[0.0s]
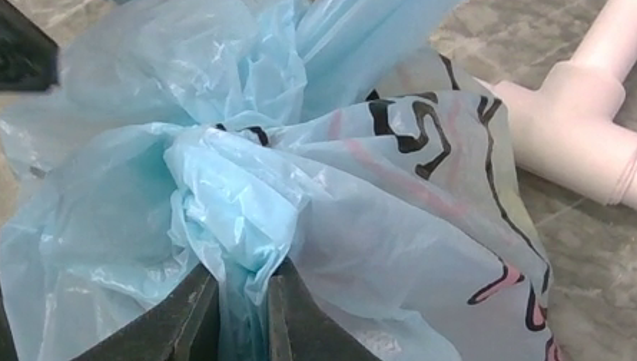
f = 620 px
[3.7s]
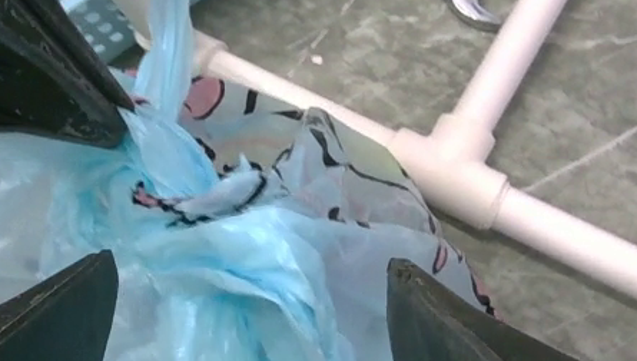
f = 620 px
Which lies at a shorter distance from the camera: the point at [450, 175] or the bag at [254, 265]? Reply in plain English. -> the bag at [254, 265]
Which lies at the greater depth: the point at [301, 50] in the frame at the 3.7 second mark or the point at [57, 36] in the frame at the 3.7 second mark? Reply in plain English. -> It's the point at [301, 50] in the frame at the 3.7 second mark.
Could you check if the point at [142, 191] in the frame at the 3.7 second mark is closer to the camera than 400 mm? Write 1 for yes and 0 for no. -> 1
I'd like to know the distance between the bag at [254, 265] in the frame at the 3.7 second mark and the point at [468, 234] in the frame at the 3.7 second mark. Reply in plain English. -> Best guess: 235 mm.
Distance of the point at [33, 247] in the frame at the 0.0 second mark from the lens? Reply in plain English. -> 181 mm, roughly.
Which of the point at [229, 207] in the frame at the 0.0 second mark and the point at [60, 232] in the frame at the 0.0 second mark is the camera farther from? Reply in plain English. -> The point at [60, 232] in the frame at the 0.0 second mark is the more distant one.
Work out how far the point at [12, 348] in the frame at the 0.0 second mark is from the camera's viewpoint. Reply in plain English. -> 339 mm, roughly.
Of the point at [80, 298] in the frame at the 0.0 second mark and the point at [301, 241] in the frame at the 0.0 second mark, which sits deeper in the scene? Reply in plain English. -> The farther one is the point at [80, 298] in the frame at the 0.0 second mark.
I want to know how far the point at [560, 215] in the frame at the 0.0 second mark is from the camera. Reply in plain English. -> The point at [560, 215] in the frame at the 0.0 second mark sits about 296 mm away.
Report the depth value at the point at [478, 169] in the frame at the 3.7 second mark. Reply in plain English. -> 346 mm, roughly.
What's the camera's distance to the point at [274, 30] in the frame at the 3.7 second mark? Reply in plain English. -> The point at [274, 30] in the frame at the 3.7 second mark sits about 422 mm away.
